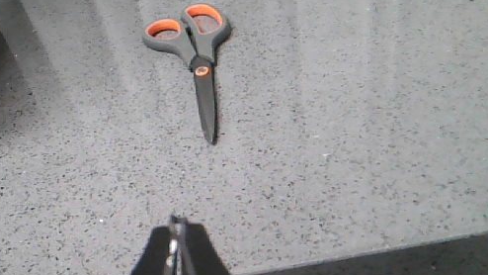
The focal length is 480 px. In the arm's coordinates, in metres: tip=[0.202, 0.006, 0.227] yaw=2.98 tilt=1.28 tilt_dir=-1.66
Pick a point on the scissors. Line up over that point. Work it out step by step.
Scissors: pixel (193, 58)
Going straight down, the gripper lands: below the image
Offset right in the image ≈ -0.009 m
Offset up in the image ≈ 0.280 m
Image right, in the arm's axes = (cos(yaw), sin(yaw)) = (cos(2.98), sin(2.98)) = (-0.987, 0.161)
Image up, in the arm's axes = (-sin(yaw), cos(yaw)) = (-0.161, -0.987)
Move = offset right × image right + offset up × image up = -0.009 × (-0.987, 0.161) + 0.280 × (-0.161, -0.987) = (-0.036, -0.278) m
New position = tip + move = (0.202, 0.006) + (-0.036, -0.278) = (0.166, -0.272) m
Distance to move = √((-0.036)² + (-0.278)²) = 0.280 m
Lined up before moving (within 0.02 m)? 0.280 ≥ 0.02, so no
